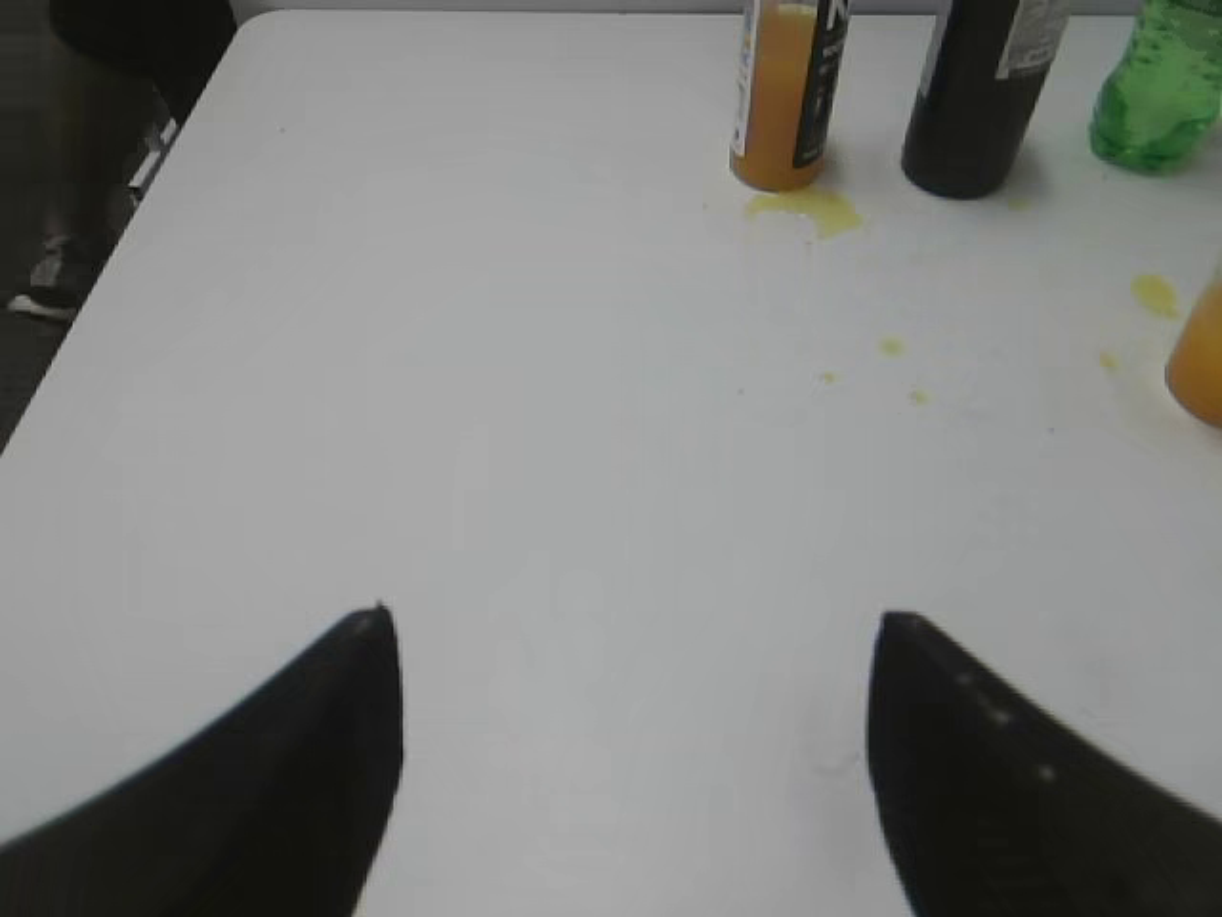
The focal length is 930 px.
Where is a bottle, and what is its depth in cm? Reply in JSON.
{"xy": [990, 56], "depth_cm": 41.4}
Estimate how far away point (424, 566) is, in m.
0.339
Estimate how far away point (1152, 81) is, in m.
0.455
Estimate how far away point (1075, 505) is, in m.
0.356
